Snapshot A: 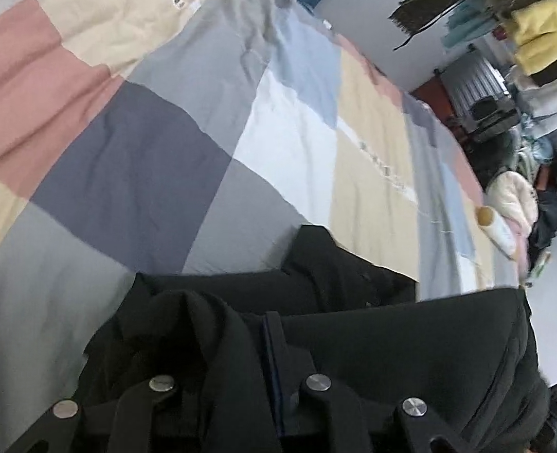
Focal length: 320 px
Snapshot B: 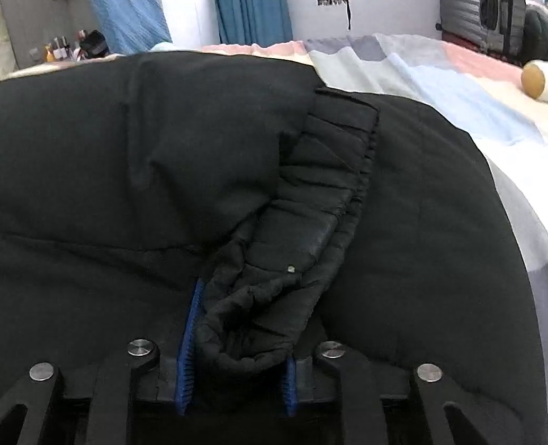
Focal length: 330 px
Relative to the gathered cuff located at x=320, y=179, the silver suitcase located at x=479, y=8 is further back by 95 centimeters.
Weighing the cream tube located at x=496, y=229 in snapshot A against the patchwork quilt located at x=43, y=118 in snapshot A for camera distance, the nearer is the patchwork quilt.
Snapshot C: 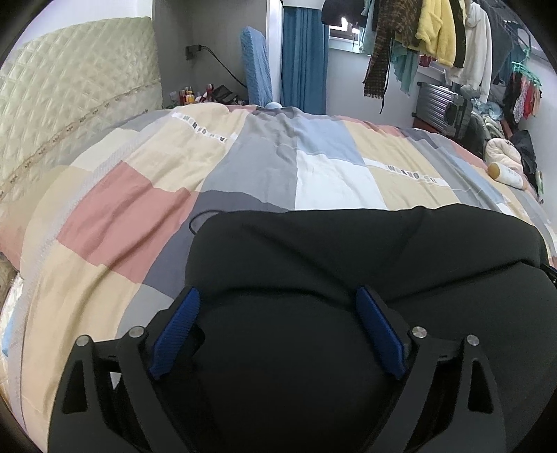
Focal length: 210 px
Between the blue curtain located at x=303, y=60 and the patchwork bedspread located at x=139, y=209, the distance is 179 centimeters.
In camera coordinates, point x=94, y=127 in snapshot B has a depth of 10 centimeters.
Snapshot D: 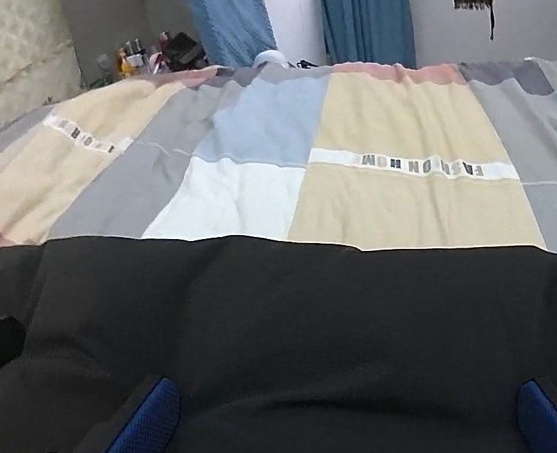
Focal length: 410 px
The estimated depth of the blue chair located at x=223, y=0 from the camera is 86 centimeters.
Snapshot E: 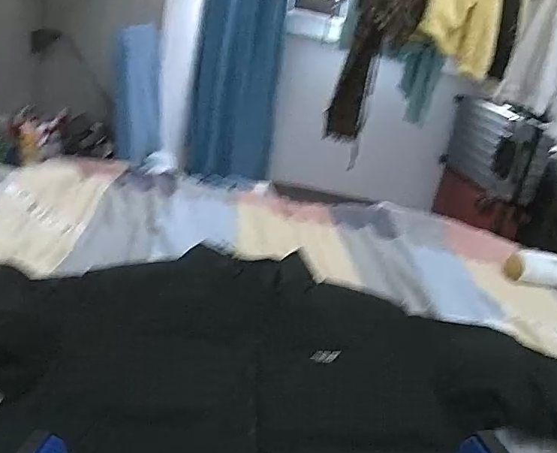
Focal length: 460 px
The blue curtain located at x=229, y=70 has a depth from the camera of 208 centimeters.
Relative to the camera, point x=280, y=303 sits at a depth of 63 centimeters.
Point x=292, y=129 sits 234 centimeters from the camera.
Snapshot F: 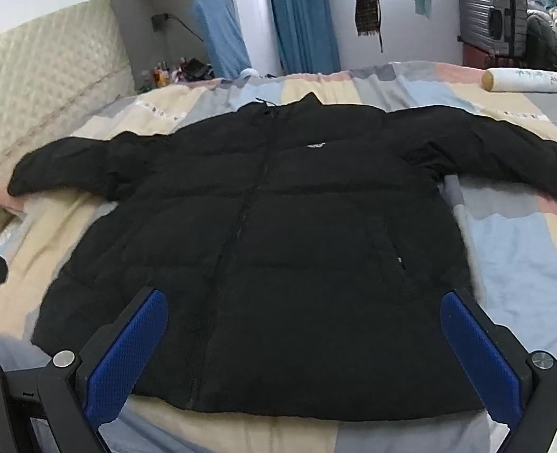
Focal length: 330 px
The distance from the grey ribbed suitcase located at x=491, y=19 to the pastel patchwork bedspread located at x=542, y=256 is 174 centimeters.
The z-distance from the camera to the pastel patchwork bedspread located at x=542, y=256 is 33 centimeters.
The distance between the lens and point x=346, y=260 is 37 centimeters.
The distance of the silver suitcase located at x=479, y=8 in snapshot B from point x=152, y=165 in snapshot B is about 171 centimeters.
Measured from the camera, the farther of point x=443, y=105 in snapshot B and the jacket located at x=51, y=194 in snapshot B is point x=443, y=105 in snapshot B.
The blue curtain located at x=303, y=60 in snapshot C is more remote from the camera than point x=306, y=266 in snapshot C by 122 centimeters.
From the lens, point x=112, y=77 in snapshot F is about 109 centimeters away.
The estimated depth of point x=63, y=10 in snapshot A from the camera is 22 centimeters.
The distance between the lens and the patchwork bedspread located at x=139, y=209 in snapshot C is 28 centimeters.
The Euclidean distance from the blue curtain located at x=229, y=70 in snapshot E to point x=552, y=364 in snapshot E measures 189 centimeters.
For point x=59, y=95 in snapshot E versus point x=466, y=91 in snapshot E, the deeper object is point x=466, y=91 in snapshot E.
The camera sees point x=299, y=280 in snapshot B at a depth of 9 centimeters.
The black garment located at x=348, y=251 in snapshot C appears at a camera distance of 13 centimeters.
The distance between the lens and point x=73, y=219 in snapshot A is 22 centimeters.
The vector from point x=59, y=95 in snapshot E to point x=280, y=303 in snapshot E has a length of 122 centimeters.
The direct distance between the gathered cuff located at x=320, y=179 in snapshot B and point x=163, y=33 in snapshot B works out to 112 centimeters.
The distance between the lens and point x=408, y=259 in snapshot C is 14 centimeters.
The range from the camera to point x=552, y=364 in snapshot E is 56 centimeters.
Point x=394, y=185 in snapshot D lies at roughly 40 centimeters from the camera.
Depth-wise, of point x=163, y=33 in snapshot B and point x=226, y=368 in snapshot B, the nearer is point x=226, y=368 in snapshot B.
